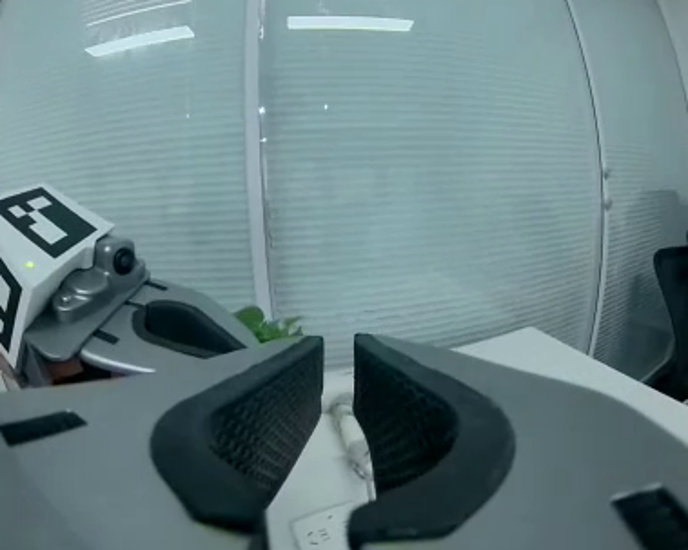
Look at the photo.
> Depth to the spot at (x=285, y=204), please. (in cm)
59.7 centimetres
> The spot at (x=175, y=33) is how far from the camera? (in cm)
43.8 centimetres
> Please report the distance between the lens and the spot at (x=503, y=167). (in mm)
641 millimetres
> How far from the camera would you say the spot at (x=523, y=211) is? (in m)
0.683 metres
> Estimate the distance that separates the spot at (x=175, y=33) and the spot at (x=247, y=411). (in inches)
32.2 inches
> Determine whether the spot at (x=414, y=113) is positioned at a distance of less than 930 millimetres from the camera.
Yes
